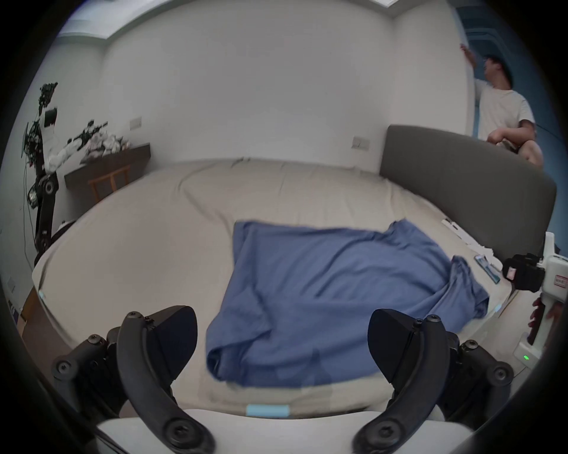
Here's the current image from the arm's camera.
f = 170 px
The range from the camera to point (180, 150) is 1.242m.
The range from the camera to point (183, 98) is 0.993m.
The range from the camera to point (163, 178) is 0.853m.
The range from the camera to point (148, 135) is 1.106m.
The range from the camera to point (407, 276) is 0.312m.
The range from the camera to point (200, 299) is 0.255m.
